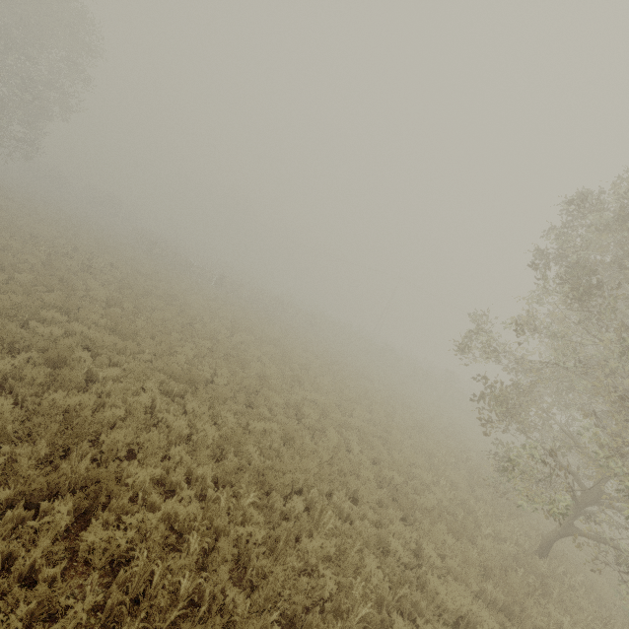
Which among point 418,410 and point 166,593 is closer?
point 166,593

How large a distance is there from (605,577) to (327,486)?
10065mm

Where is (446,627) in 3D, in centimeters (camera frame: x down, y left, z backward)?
(562, -236, -567)

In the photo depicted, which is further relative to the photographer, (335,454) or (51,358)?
(335,454)

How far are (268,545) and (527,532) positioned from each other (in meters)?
9.66

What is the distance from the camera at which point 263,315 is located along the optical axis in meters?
27.6

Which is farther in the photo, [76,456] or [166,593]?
[76,456]

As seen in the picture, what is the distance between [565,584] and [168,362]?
41.6 feet

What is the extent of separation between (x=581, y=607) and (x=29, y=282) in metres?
19.7

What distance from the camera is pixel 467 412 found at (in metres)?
27.5

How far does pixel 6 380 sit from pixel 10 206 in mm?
23531

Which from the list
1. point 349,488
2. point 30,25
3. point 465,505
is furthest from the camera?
point 30,25

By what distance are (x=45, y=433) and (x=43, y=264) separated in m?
11.3

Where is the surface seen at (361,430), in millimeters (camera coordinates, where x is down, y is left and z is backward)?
(4846, -1957, -13204)

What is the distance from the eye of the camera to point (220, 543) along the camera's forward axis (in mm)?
5161

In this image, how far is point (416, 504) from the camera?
9.56 m

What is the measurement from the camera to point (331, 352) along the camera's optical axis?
26.1 metres

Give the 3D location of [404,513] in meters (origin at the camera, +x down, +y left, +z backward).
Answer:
(5.54, -2.51, -8.80)

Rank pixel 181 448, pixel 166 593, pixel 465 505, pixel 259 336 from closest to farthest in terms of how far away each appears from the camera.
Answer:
1. pixel 166 593
2. pixel 181 448
3. pixel 465 505
4. pixel 259 336

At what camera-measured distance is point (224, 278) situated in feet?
104

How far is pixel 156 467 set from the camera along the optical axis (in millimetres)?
6223
